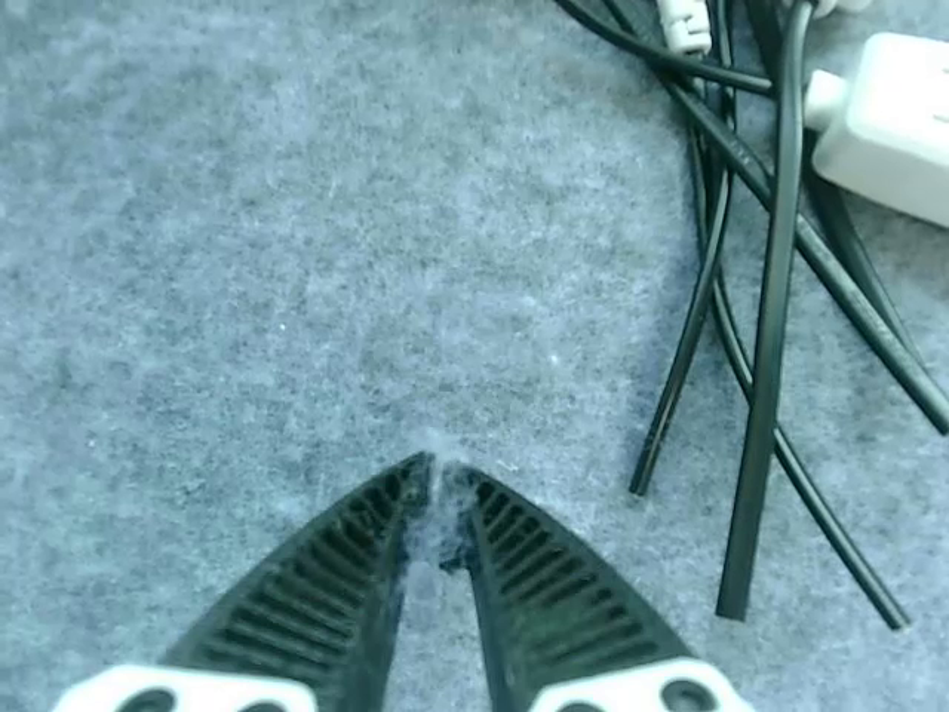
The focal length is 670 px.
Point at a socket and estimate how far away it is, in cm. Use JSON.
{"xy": [890, 125], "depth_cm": 13.5}
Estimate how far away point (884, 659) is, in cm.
13.8
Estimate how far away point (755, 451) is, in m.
0.127
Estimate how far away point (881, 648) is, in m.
0.139
